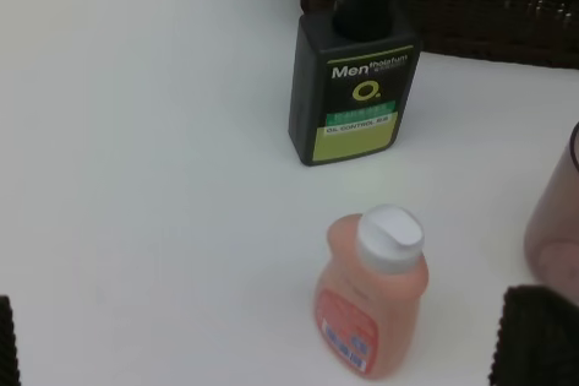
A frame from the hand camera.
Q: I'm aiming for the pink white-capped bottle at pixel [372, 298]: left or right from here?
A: right
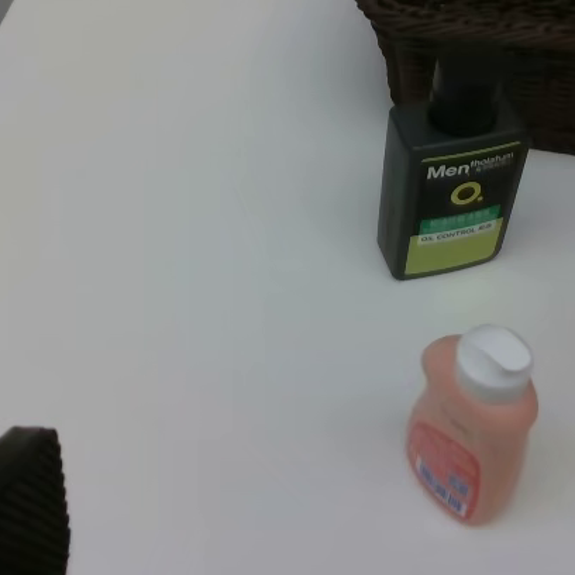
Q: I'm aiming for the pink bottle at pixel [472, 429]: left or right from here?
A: right
